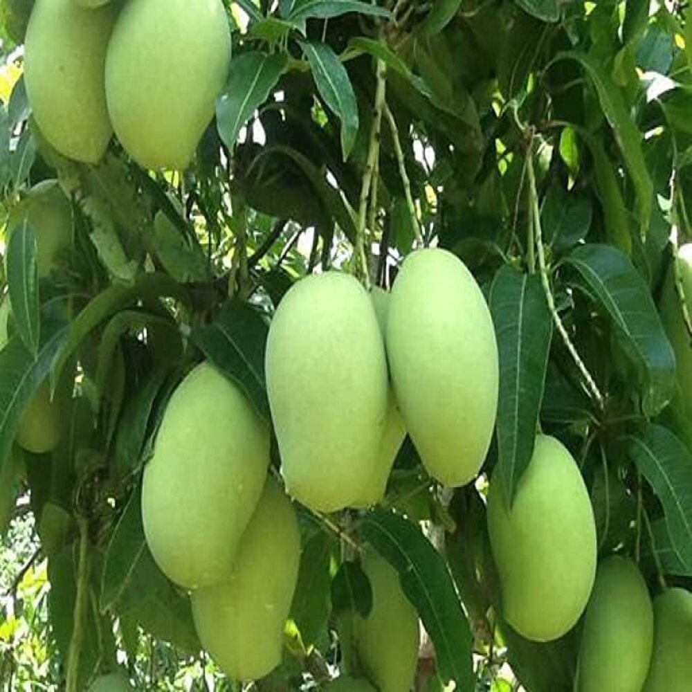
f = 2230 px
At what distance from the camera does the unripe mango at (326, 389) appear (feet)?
The photo places the unripe mango at (326, 389) at a depth of 4.2 ft.

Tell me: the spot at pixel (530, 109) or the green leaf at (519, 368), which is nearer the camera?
Comparing the spot at pixel (530, 109) and the green leaf at (519, 368), the smaller distance from the camera belongs to the green leaf at (519, 368).

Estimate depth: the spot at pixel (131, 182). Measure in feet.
From the viewpoint of this photo, the spot at pixel (131, 182) is 5.2 ft away.

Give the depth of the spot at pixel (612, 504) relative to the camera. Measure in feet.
The range from the camera to the spot at pixel (612, 504) is 5.2 ft.

